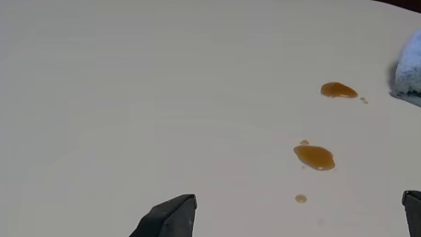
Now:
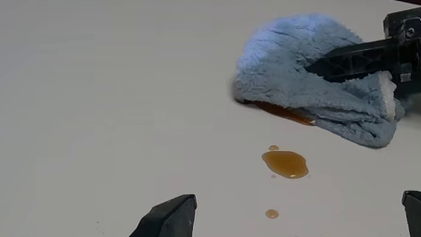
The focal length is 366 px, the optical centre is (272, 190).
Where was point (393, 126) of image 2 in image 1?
moved
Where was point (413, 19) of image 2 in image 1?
moved
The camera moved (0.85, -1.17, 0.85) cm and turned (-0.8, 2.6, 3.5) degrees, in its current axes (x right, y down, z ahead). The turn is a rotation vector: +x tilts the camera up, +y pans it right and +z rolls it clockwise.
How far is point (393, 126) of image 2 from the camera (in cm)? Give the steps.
Same point in image 1: it moved, so can't triangulate
Estimated depth ≈ 31.9 cm
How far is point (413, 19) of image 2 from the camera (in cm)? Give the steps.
Same point in image 1: it moved, so can't triangulate
Estimated depth ≈ 28.8 cm
